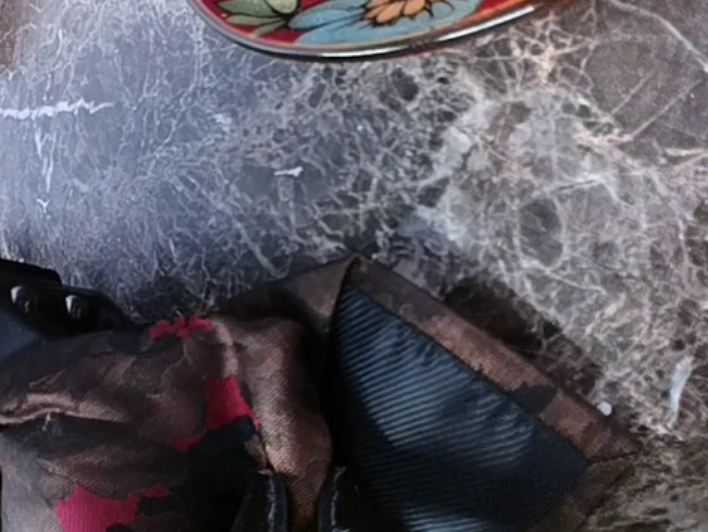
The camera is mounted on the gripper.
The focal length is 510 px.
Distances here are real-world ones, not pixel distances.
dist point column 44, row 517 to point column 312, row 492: 51 mm
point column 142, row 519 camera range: 78 mm
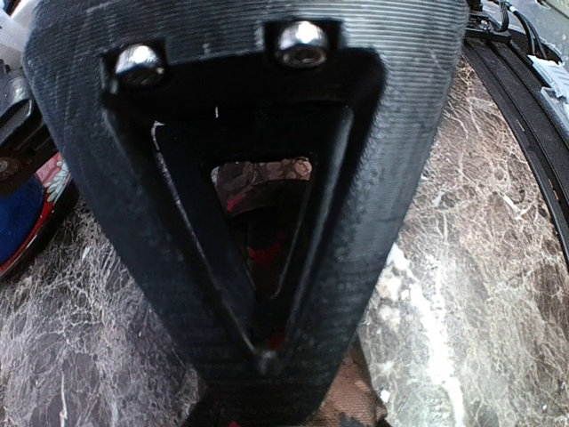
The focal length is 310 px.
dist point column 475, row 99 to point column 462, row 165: 75 mm
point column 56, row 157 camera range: 201 mm
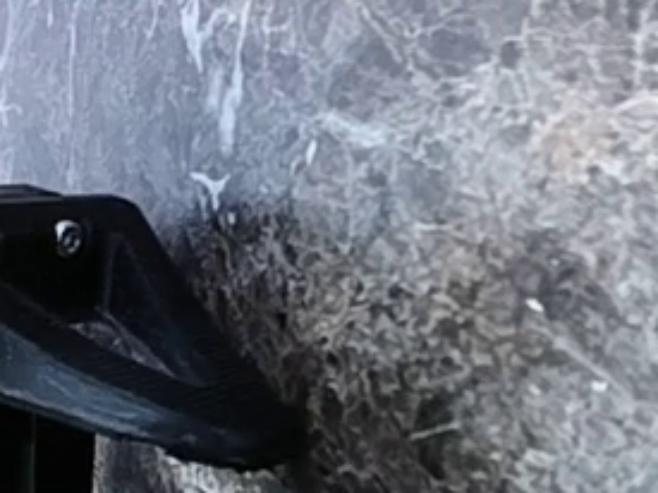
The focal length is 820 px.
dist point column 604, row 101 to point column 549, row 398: 31 mm
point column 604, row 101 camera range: 76 mm
